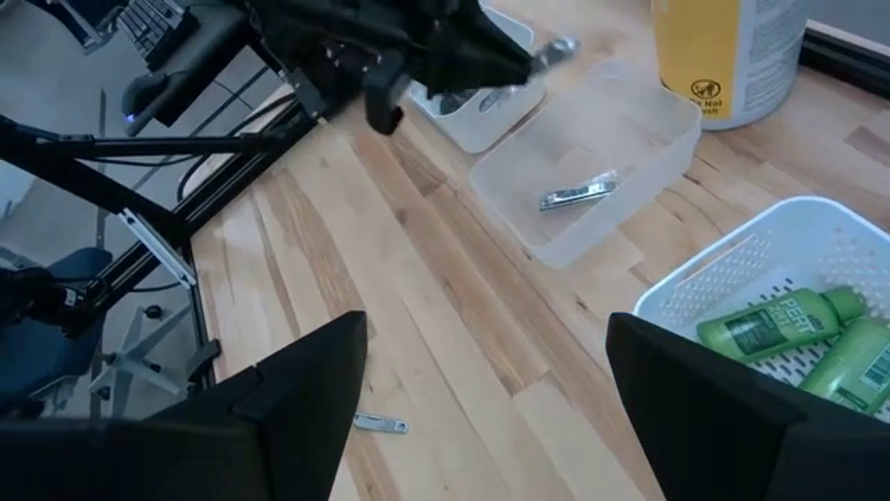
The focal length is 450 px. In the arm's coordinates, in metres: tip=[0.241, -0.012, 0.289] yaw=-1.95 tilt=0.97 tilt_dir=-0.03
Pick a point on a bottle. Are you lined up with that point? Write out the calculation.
Bottle: at (798, 319)
Spot straight below the gripper: (634, 456)
Error right in the picture ≈ 0.126 m
Error up in the picture ≈ 0.077 m
Picture right, in the arm's axes = (cos(yaw), sin(yaw)) = (cos(-1.95), sin(-1.95)) = (-0.370, -0.929)
Picture up, in the arm's axes = (-sin(yaw), cos(yaw)) = (0.929, -0.370)
Move = error right * picture right + error up * picture up = 0.126 * (-0.370, -0.929) + 0.077 * (0.929, -0.370) = (0.025, -0.146) m
New position = tip + move = (0.241, -0.012) + (0.025, -0.146) = (0.266, -0.158) m
Distance to move = sqrt(0.025^2 + (-0.146)^2) = 0.148 m
Lined up (within 0.02 m)? 0.148 >= 0.02, so no
